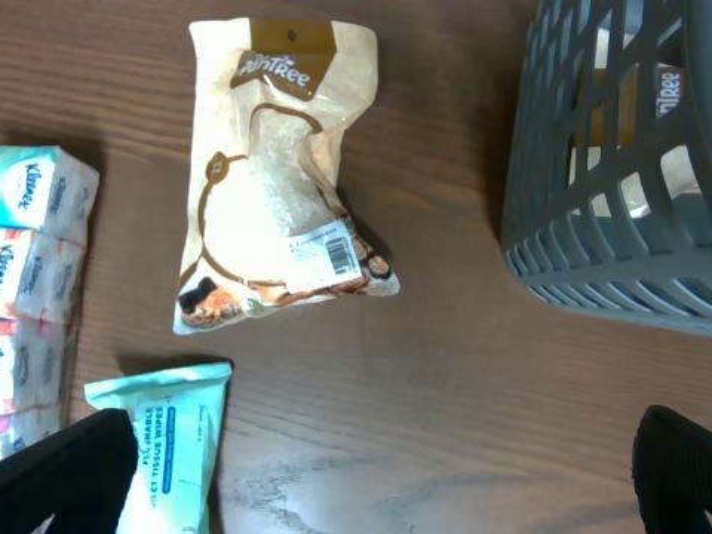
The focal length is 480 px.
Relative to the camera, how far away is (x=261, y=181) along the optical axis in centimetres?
33.2

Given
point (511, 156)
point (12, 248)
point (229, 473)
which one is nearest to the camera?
point (12, 248)

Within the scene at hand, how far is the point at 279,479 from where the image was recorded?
13.00 inches

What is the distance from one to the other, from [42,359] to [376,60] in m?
0.288

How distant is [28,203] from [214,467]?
20.6cm

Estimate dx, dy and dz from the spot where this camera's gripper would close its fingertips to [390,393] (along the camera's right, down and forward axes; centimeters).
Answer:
(2.4, 5.6, 24.5)

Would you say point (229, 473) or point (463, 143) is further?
point (463, 143)

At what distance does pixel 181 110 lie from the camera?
36.1 cm

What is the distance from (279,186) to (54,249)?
0.486 ft

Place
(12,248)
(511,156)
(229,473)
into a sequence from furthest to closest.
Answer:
(511,156) > (229,473) > (12,248)

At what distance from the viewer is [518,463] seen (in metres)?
0.337

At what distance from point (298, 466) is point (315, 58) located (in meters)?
0.279

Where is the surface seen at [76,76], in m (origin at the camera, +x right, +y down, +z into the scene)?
(-0.210, -0.144, 0.362)

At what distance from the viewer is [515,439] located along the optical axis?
339 millimetres

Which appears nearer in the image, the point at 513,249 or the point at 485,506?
the point at 513,249

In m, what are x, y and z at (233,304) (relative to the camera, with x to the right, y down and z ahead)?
(-0.082, 0.026, 0.326)

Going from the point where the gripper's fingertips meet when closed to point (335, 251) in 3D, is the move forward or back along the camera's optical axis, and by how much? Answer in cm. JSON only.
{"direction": "forward", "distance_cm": 22.3}

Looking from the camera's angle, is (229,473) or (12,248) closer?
(12,248)

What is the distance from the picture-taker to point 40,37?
0.365m

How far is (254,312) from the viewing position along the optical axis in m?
0.328

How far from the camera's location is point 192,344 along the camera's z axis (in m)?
0.339

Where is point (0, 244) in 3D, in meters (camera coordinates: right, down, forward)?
(-0.209, -0.014, 0.284)

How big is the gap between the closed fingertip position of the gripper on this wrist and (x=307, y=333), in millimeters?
251

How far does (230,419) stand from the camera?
0.334 m

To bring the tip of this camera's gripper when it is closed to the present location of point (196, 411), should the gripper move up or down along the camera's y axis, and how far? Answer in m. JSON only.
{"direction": "down", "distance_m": 0.058}

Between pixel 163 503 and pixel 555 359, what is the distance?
0.904 feet

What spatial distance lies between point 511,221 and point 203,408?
234 mm
